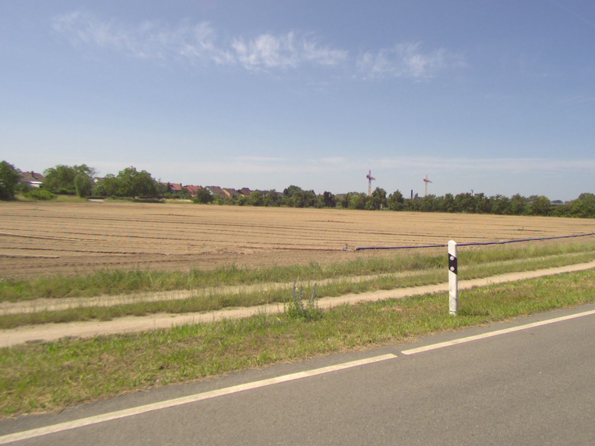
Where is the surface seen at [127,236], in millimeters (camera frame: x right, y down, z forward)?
(-8501, 679, 22095)

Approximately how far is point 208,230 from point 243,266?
16339mm

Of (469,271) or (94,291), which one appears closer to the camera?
(94,291)

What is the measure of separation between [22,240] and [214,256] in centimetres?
1044

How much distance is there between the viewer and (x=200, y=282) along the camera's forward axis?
990 centimetres

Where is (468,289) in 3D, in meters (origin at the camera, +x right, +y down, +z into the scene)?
(3.74, 1.40, 9.37)

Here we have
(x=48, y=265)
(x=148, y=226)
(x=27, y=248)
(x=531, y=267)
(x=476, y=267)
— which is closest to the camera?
(x=48, y=265)

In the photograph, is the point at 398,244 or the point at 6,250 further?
the point at 398,244

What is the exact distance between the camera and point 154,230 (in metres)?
26.2

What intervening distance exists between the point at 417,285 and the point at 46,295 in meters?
7.98

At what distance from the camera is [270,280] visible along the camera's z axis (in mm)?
8804

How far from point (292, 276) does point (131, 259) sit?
17.0ft

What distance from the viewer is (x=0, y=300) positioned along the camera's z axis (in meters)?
8.12

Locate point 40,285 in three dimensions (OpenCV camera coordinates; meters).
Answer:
(-5.02, 1.18, 8.71)

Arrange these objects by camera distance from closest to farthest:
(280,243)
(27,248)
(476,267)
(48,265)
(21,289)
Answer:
(21,289) < (48,265) < (476,267) < (27,248) < (280,243)

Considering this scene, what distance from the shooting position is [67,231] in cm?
2447

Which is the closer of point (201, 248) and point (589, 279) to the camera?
point (589, 279)

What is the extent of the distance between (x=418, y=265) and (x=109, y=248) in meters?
10.8

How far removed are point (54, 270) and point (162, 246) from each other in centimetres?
672

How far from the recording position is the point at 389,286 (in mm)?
10022

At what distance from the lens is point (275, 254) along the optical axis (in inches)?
596

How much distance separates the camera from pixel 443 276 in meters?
11.3

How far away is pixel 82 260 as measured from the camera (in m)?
12.7
